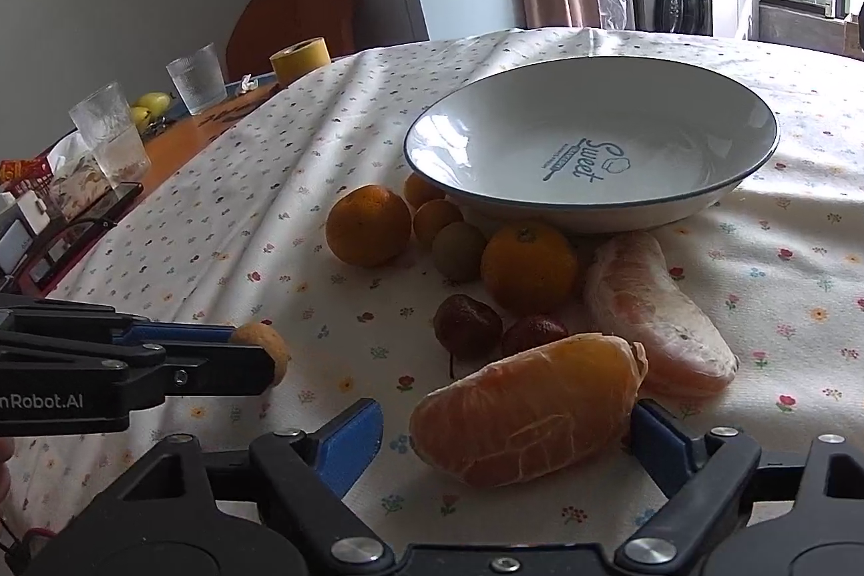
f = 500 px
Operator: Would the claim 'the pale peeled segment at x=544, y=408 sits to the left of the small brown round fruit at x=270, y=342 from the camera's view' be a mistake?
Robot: Yes.
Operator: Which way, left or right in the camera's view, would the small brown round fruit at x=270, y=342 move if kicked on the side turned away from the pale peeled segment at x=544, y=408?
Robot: Right.
